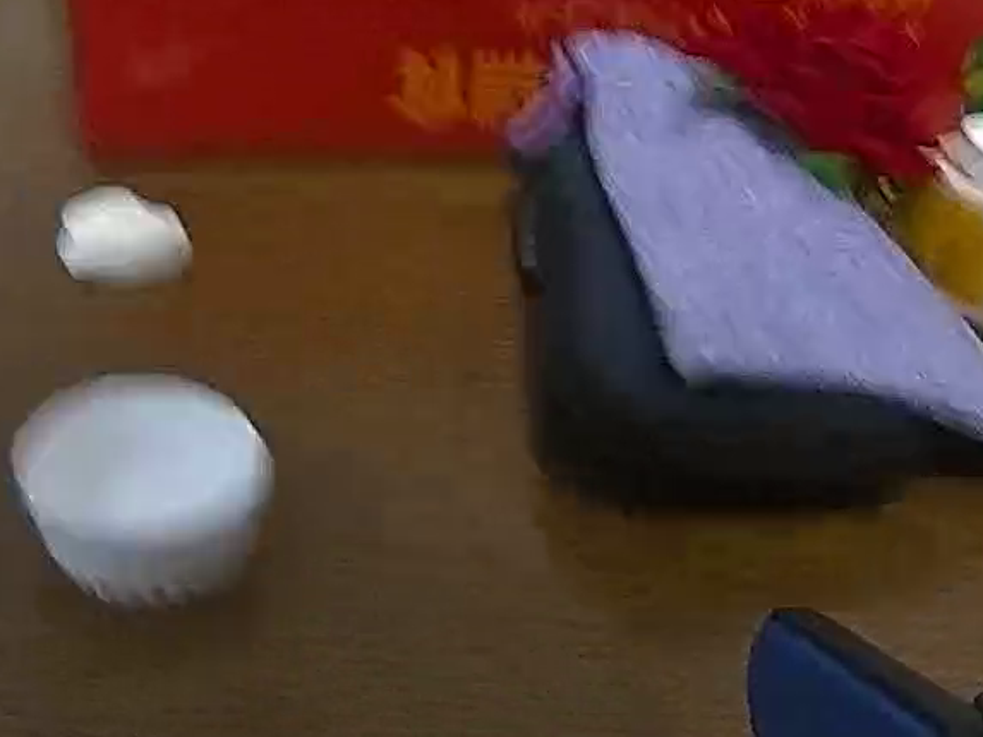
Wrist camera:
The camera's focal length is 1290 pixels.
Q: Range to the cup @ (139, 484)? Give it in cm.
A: 20.5 cm
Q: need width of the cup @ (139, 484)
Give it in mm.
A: 42 mm
